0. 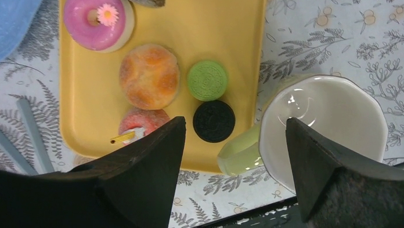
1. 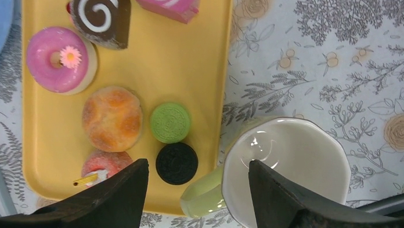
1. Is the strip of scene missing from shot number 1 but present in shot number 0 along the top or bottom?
bottom
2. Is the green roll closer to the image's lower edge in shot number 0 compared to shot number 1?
no
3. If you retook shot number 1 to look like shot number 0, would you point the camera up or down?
down
